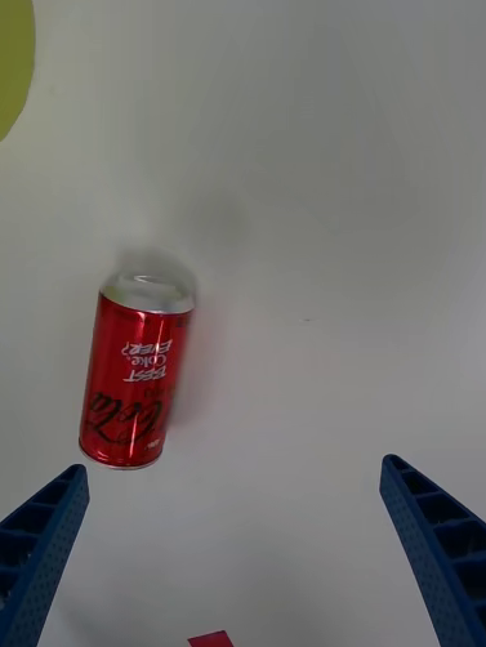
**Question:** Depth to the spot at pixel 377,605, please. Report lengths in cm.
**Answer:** 30.2

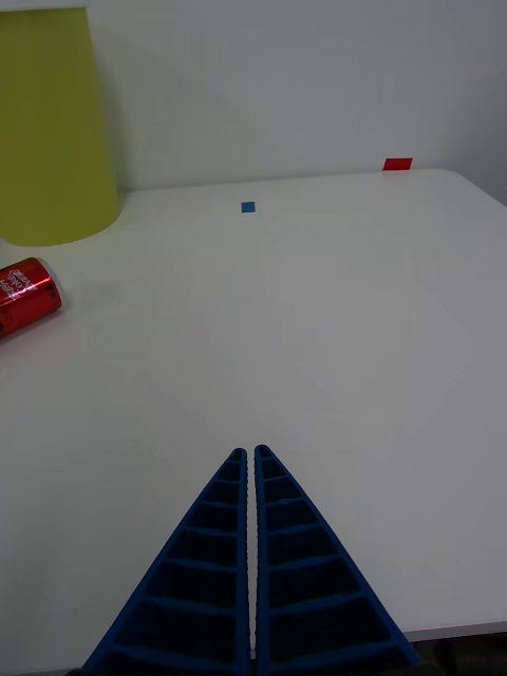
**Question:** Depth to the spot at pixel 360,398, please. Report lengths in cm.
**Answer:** 29.2

